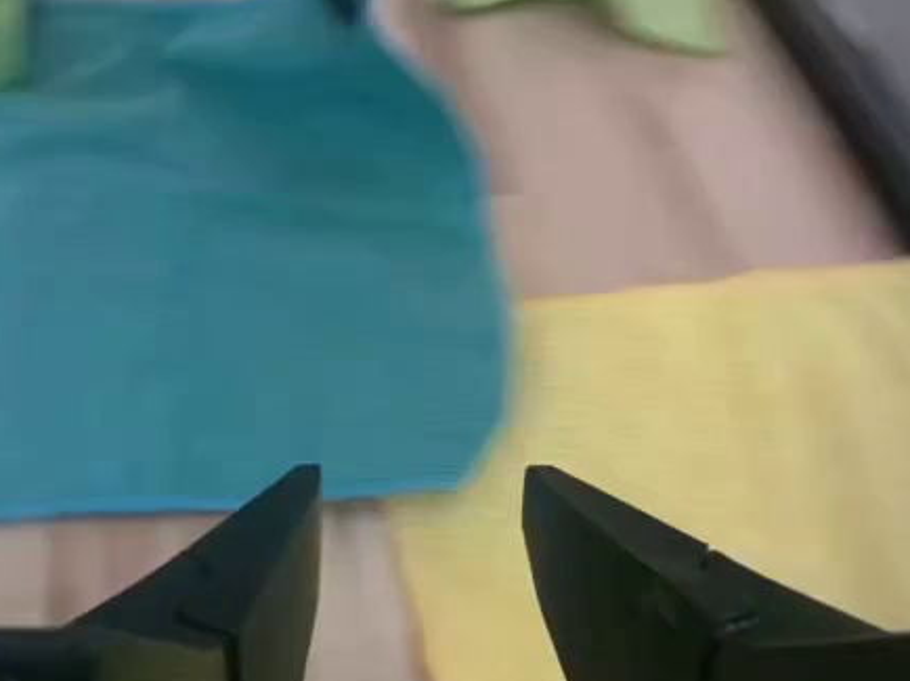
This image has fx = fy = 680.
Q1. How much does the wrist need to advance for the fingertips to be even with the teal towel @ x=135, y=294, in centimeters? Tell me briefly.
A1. The teal towel @ x=135, y=294 is 17.8cm ahead.

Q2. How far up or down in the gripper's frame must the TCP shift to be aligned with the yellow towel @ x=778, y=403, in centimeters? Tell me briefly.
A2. You'd move 5.6cm down.

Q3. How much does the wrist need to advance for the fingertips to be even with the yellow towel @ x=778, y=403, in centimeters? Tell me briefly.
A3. The yellow towel @ x=778, y=403 is 16.7cm ahead.

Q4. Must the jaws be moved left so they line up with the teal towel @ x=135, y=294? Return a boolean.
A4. True

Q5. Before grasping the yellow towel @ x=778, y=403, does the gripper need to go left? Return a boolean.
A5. False

